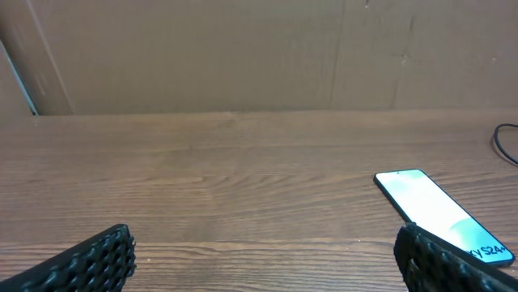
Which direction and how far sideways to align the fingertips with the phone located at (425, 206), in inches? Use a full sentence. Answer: The lateral move that lines the hand up with the phone located at (425, 206) is 8.1in to the right.
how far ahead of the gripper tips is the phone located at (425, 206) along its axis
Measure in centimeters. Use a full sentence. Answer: Ignoring sideways offset, the phone located at (425, 206) is ahead of the fingertips along the gripper's axis by 18.8cm.
